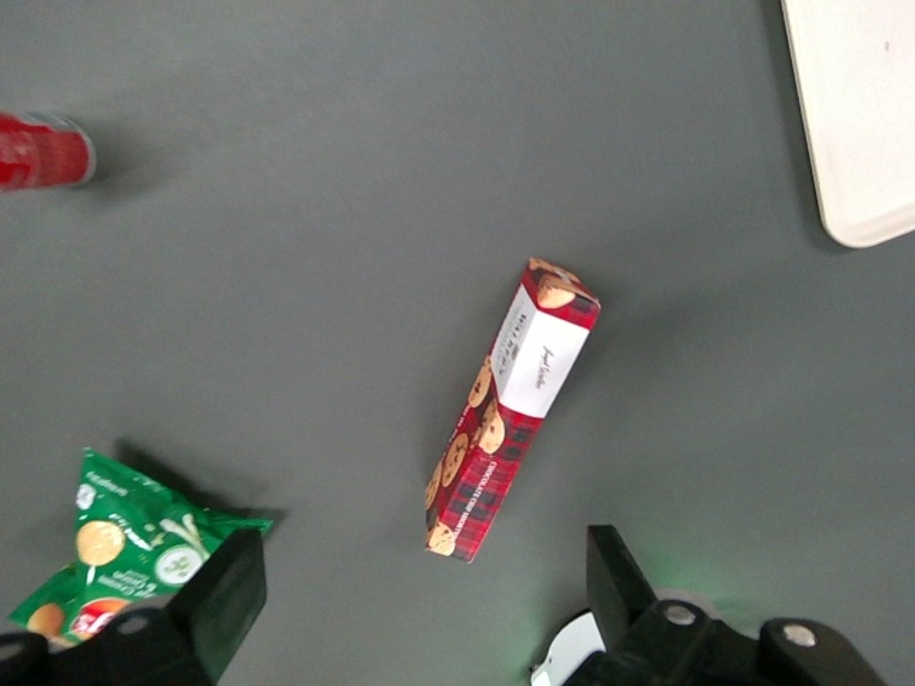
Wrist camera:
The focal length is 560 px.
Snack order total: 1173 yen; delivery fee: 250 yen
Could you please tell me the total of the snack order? 1173 yen
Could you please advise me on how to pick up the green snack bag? Grip it gently so that you don't crush the contents or burst the bag.
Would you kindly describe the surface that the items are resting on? They are resting on a plain, smooth grey surface.
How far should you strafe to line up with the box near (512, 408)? 4.9 centimeters right
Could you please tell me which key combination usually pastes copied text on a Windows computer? Ctrl + V
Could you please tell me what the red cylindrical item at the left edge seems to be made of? Metal, probably aluminium
